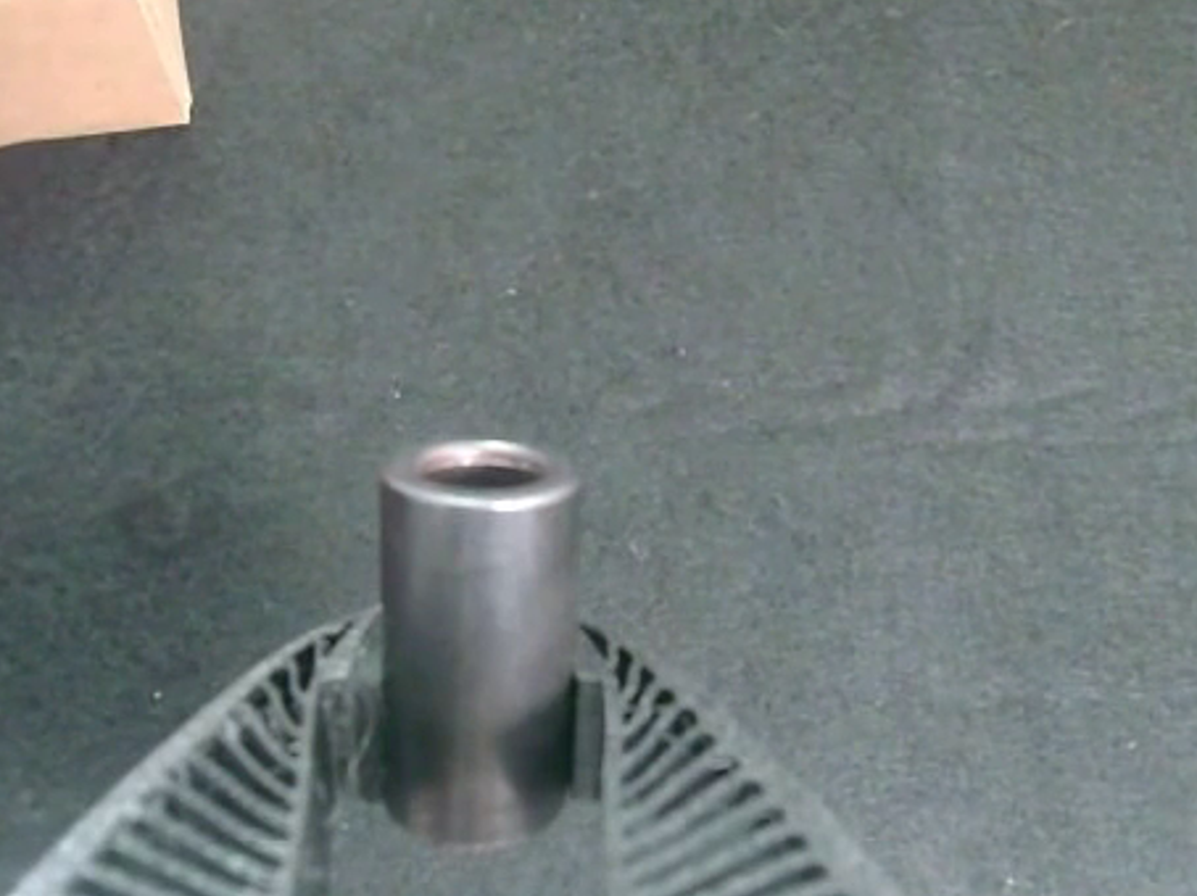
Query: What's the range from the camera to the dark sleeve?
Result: about 11.3cm
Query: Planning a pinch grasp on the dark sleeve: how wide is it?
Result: about 1.8cm
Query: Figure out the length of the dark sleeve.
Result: about 4.0cm
